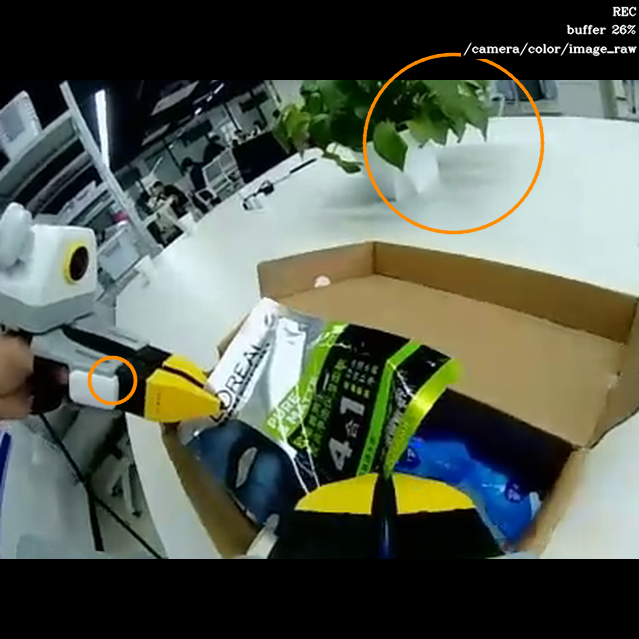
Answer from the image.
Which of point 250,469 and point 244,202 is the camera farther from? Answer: point 244,202
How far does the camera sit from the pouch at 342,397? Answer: ~0.157 metres
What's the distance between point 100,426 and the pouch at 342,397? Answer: ~1.721 metres
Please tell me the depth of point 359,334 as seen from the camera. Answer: ~0.166 metres
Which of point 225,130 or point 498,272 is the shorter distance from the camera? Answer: point 498,272
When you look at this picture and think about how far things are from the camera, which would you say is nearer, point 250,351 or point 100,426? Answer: point 250,351
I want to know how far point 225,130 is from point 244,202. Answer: ~5.957 metres
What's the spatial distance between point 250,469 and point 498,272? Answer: ~0.252 metres
